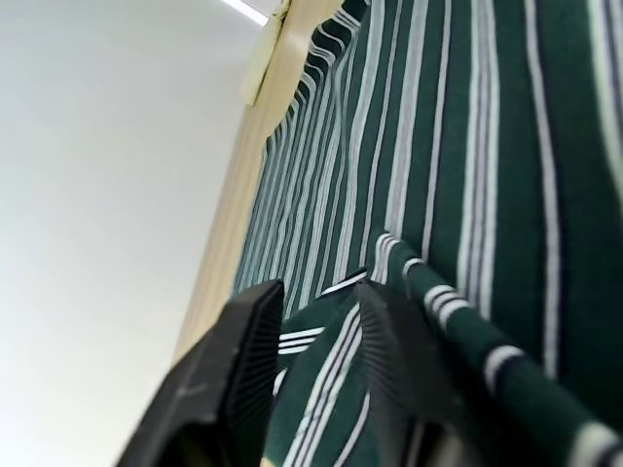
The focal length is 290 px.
Measured in 3D, the distance from the spot at pixel column 51, row 96 to the spot at pixel column 308, row 255 is 664 mm.
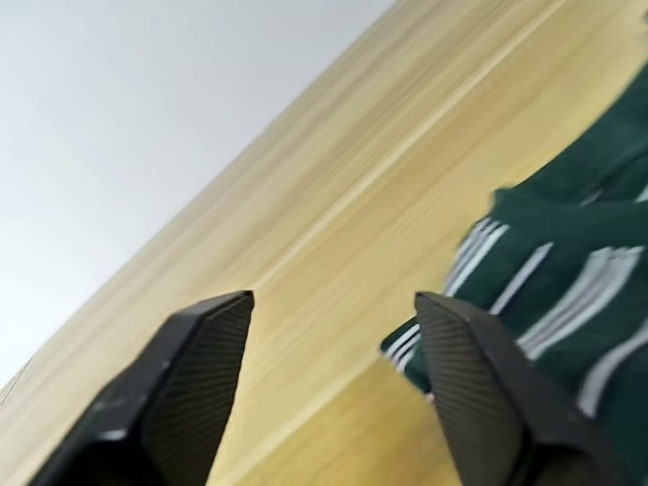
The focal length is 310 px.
Measured in 3D, the distance from the spot at pixel column 448, row 413 to the spot at pixel column 603, row 140 is 182 mm.
